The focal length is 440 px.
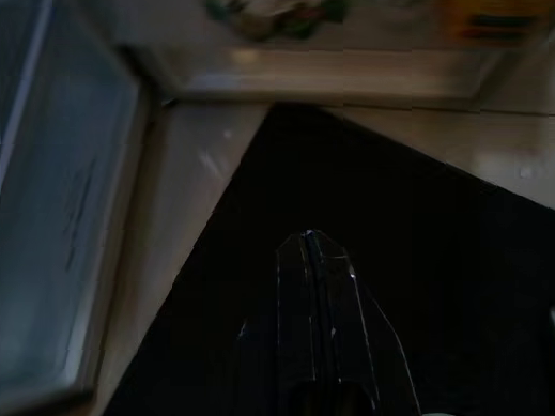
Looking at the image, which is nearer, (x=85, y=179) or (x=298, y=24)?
(x=298, y=24)

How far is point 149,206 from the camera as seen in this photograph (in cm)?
71.9

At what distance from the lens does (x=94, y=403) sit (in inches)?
25.38

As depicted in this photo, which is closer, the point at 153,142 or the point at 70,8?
the point at 70,8

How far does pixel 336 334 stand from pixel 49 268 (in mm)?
565

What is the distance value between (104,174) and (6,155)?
19.0cm

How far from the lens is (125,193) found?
686mm

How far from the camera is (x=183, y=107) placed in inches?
30.33

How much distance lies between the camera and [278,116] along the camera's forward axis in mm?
745

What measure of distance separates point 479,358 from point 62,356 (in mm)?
561

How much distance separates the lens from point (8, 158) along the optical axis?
0.45m

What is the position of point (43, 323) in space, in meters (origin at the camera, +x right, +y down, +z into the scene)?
(-0.294, 0.145, 0.545)

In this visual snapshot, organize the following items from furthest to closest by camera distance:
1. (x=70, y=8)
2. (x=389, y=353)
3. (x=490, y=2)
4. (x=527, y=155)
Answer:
(x=527, y=155)
(x=70, y=8)
(x=490, y=2)
(x=389, y=353)

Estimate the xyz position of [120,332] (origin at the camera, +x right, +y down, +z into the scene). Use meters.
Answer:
(-0.240, 0.190, 0.666)

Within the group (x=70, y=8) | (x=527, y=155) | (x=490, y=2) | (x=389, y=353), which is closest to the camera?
(x=389, y=353)

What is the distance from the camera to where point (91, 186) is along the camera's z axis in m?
0.61

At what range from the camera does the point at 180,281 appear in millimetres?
679

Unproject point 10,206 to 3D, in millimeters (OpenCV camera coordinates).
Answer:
(-286, -1, 460)

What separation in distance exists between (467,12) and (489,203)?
39.4cm

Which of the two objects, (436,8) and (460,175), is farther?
(460,175)

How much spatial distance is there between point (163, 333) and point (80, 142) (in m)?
0.30

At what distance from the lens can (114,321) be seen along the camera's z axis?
0.67 meters

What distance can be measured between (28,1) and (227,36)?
26.7cm
